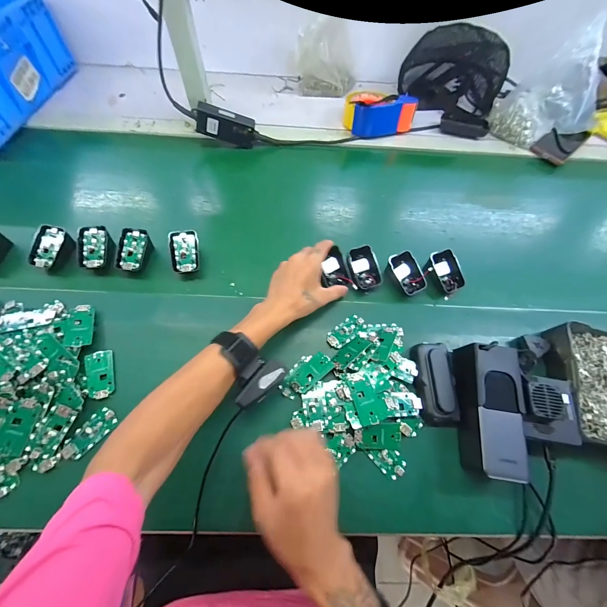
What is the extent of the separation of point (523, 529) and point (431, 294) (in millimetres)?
320

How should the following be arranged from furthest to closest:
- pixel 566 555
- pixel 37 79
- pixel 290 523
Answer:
1. pixel 37 79
2. pixel 566 555
3. pixel 290 523

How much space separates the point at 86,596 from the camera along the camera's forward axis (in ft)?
0.564

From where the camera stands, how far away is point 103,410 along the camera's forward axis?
357 millimetres

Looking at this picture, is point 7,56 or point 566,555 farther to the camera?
point 7,56

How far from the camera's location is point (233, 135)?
0.590m

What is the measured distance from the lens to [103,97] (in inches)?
26.74

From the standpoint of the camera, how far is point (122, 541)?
20.1 centimetres

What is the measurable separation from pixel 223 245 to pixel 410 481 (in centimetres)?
56.7

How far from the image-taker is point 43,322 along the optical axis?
38.3cm

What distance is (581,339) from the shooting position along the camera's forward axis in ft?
1.334

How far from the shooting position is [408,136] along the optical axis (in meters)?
0.656

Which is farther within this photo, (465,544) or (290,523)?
(465,544)

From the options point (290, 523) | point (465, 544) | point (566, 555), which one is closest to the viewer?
point (290, 523)

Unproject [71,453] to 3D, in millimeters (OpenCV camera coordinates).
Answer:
(-282, 183, 338)

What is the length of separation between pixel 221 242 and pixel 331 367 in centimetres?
41.7

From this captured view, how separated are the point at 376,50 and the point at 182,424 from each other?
3.333ft

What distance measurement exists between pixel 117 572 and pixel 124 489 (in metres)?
0.050

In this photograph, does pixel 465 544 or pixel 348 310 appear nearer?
pixel 348 310

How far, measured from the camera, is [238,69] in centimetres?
94.7

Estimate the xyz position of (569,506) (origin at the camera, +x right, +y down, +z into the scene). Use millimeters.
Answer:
(371, 283, 387)

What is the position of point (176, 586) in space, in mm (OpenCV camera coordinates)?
(-180, 402, 394)

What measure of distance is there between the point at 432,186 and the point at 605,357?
495 mm
